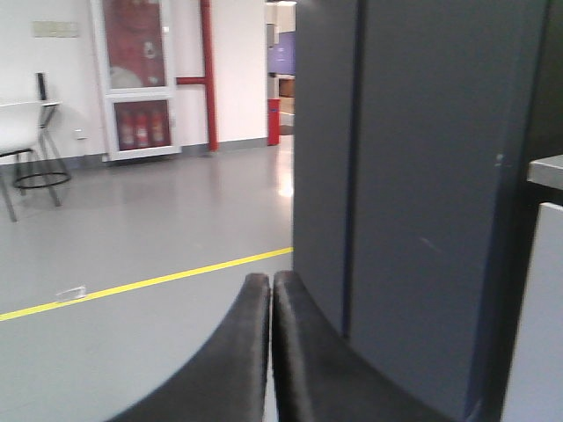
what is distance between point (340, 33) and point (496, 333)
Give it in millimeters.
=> 881 millimeters.
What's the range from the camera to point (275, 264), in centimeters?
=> 220.1 centimeters.
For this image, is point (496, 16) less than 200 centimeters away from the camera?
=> Yes.
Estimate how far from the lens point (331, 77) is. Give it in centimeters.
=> 134.8 centimeters.
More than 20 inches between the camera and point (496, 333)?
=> Yes.
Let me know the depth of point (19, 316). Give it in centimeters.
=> 182.0 centimeters.
